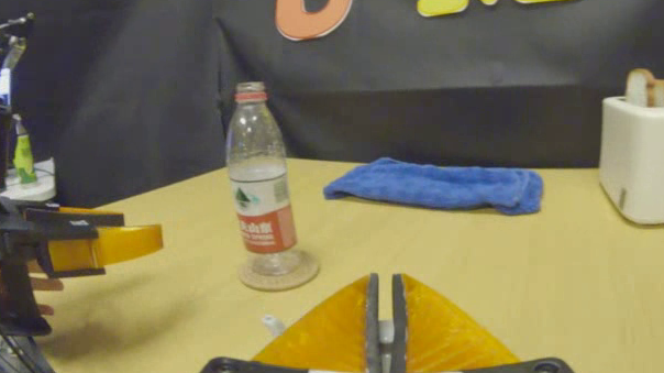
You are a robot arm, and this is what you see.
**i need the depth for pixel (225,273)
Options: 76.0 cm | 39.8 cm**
39.8 cm

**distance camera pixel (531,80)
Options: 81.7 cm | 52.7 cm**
52.7 cm

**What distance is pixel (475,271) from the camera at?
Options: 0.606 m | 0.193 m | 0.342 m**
0.342 m

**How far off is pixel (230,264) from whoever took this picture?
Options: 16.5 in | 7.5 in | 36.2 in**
16.5 in

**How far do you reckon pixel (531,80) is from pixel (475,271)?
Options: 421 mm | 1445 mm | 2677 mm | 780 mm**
421 mm

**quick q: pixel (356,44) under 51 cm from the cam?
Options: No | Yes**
No

